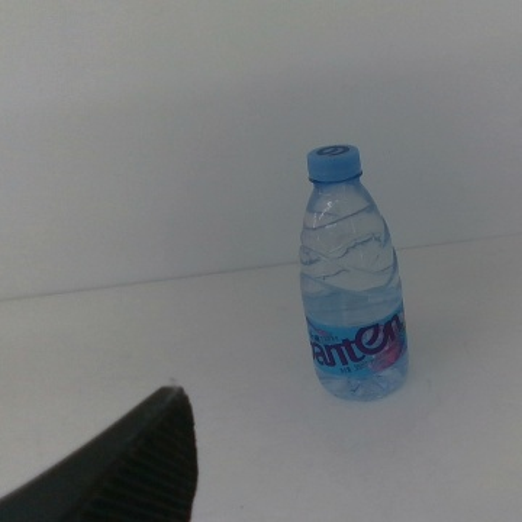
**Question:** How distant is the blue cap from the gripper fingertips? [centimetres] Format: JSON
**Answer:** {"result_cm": 27.2}

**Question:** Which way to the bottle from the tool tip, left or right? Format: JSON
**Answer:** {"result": "left"}

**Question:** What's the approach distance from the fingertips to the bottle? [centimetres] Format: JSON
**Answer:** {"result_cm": 26.7}

